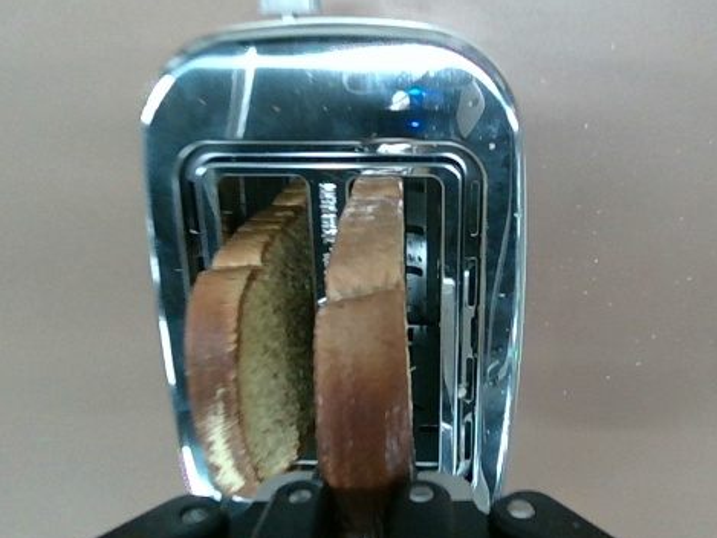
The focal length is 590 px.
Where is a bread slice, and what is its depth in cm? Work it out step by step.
Location: (253, 304)
Edges: (249, 220), (249, 494)
Apparent span = 494 - 220 = 274 px
True span: about 10.8 cm
Distance = focal length * true span / apparent span = 590 * 10.8 / 274 = 23.3 cm
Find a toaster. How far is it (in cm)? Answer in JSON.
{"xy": [300, 98], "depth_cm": 21.8}
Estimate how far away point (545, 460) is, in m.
0.48
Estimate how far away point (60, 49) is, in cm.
39.6
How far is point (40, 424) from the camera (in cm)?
48.3
